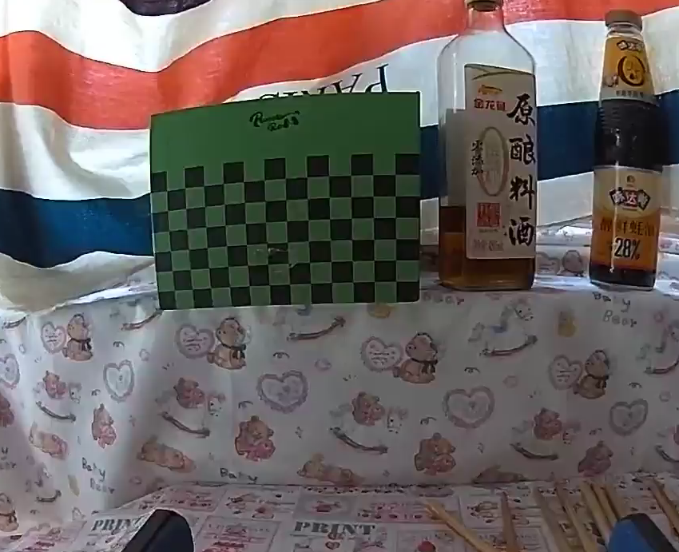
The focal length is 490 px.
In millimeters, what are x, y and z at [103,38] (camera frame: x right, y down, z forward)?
(-212, -220, 367)

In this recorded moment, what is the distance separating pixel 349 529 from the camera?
287 millimetres

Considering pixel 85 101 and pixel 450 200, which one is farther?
pixel 85 101

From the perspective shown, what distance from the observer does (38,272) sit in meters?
0.362

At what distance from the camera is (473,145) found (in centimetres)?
31.7

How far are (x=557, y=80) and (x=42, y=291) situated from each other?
0.457 meters

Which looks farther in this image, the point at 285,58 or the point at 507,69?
the point at 285,58

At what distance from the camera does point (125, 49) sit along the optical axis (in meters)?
0.381

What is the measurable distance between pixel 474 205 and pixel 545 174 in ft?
0.358

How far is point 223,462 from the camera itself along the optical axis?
0.342 metres

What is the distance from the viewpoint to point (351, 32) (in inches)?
15.78

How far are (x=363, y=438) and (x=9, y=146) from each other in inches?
15.19

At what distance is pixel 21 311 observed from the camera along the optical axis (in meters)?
0.347

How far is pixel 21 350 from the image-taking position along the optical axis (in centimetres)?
35.3

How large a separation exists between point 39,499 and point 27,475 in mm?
26

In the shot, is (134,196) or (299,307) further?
(134,196)

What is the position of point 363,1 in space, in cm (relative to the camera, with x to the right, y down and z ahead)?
(1.3, -24.8, 39.1)

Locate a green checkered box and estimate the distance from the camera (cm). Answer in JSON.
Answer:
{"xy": [285, 199], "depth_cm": 29.7}
